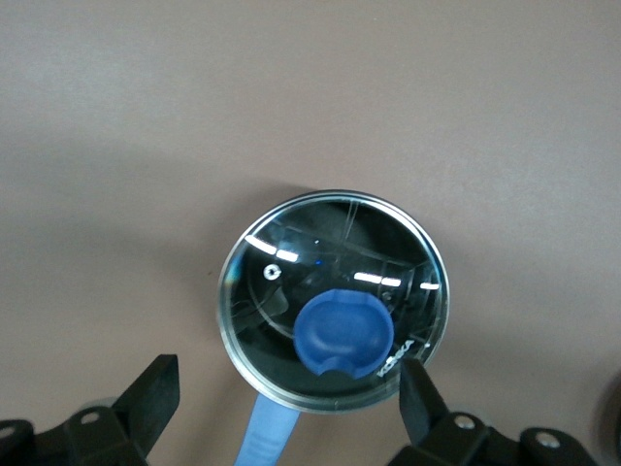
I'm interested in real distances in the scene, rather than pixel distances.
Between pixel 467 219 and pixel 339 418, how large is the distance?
0.763ft

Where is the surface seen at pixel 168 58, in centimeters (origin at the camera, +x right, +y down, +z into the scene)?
(-12.5, -15.3, 32.1)

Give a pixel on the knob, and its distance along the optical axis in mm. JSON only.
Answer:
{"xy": [342, 335], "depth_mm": 224}

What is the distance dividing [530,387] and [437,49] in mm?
341

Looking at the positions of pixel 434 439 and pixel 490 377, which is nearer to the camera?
pixel 434 439

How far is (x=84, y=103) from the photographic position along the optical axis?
324mm

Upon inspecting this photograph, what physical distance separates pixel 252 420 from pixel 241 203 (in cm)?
18.2

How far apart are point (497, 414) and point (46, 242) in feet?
1.545

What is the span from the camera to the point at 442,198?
0.347 m

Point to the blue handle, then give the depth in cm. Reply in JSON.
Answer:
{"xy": [267, 437], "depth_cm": 28.7}

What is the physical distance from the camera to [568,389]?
1.252 feet

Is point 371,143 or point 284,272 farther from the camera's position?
point 371,143

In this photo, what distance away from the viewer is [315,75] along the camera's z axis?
32.6cm

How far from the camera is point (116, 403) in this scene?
0.116 metres

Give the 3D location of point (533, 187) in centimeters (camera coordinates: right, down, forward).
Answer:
(20.5, -4.6, 34.8)

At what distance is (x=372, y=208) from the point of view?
0.266 m

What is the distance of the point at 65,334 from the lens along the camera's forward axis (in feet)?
1.169

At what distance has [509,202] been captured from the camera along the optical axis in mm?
349

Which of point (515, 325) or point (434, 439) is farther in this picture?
point (515, 325)
